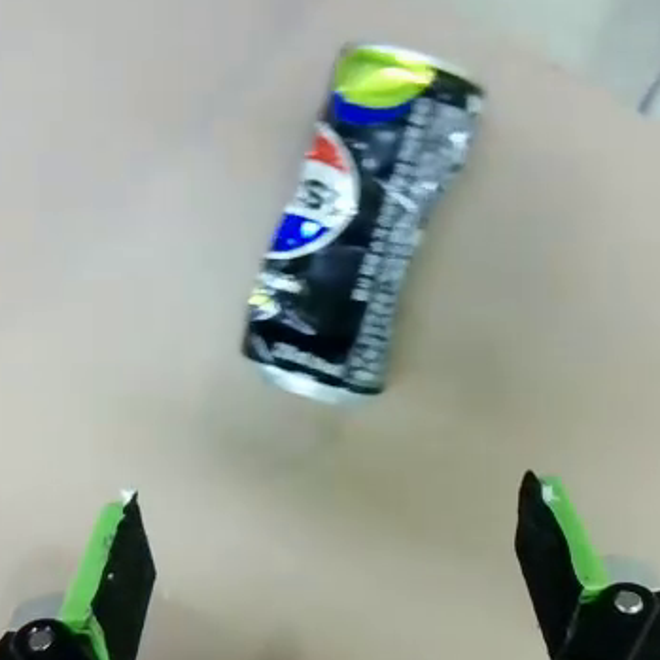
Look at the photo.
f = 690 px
the dark blue can_width	1.7 inches.
the dark blue can measured length	4.4 inches.
the dark blue can depth estimate	8.2 inches.
